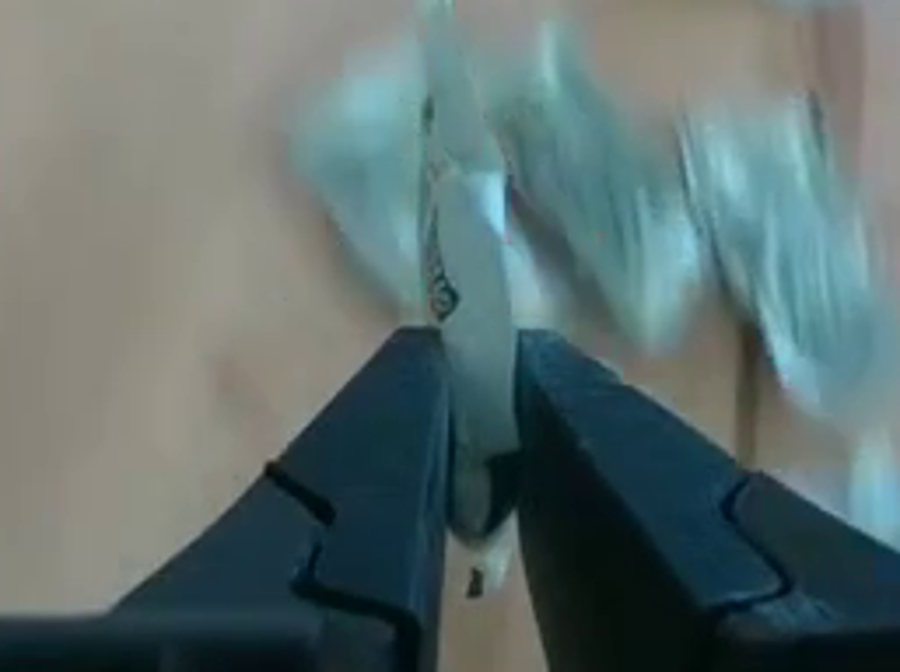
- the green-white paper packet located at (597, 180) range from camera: 18.7 cm
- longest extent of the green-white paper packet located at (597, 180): 4.8 cm
